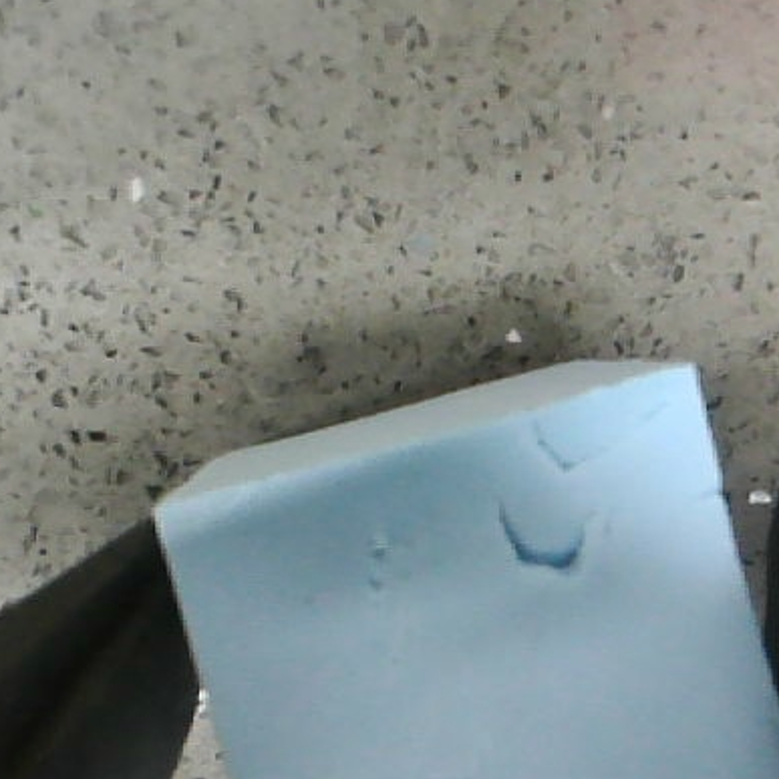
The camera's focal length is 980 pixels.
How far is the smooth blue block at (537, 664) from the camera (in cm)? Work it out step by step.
Actual size ≈ 5.7 cm
Opposite edges: (224, 742), (752, 611)
Size in the image = √((752 - 224)² + (742 - 611)²) = 544 px
Distance from the camera = focal length × actual size / size in the image = 980 × 5.7 / 544 = 10.3 cm
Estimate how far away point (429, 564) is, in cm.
10.4
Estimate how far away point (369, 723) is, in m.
0.10
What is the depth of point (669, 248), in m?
0.17
